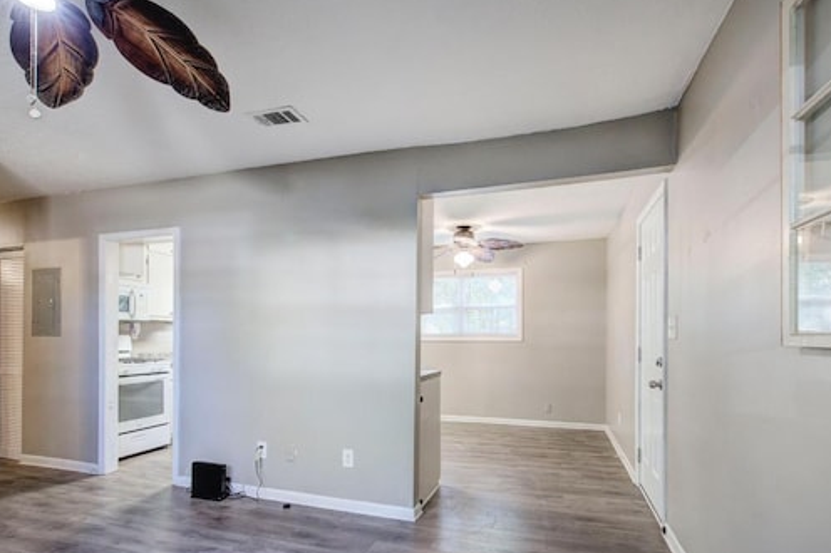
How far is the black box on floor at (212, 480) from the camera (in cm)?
343.6
